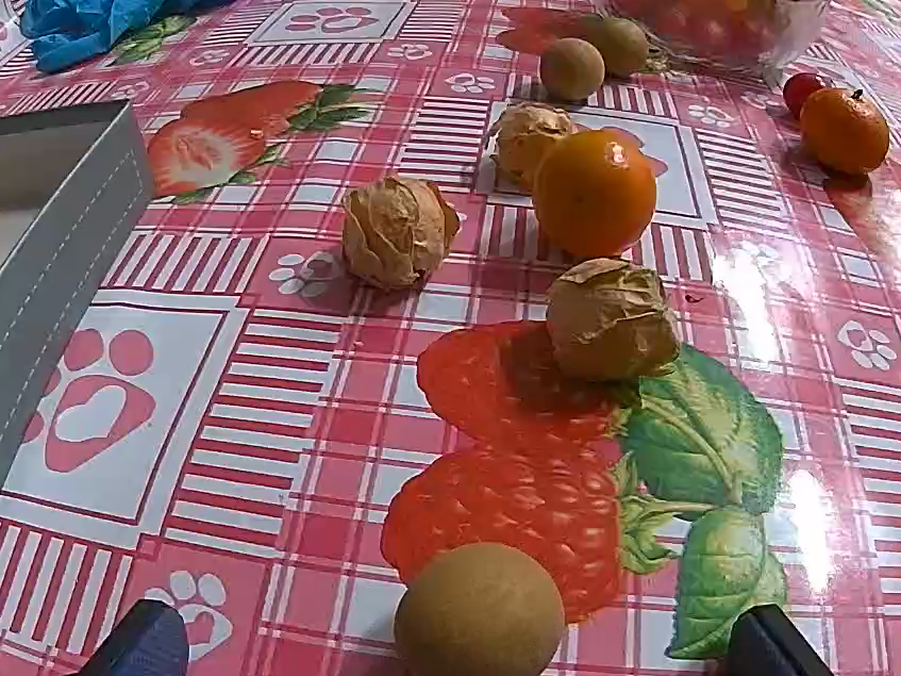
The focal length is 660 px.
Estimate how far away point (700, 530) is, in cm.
12.7
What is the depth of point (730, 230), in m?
0.186
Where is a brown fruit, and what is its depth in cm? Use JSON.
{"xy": [478, 627], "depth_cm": 9.5}
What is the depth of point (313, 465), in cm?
13.6
